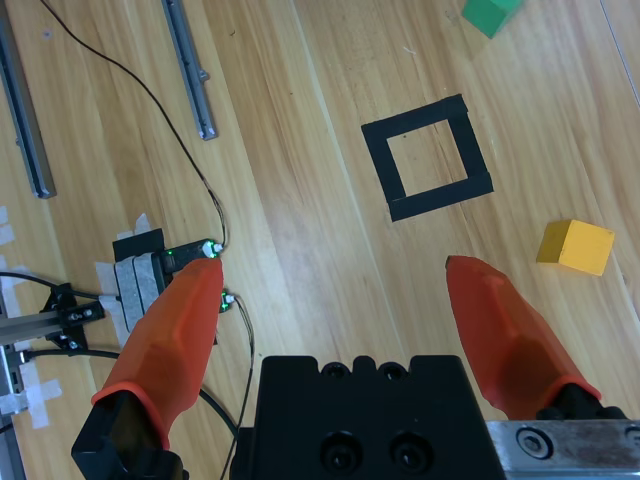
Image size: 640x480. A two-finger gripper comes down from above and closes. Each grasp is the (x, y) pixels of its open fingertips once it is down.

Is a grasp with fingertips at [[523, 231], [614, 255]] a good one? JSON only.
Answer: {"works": true}

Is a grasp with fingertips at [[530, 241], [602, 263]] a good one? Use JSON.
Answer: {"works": true}

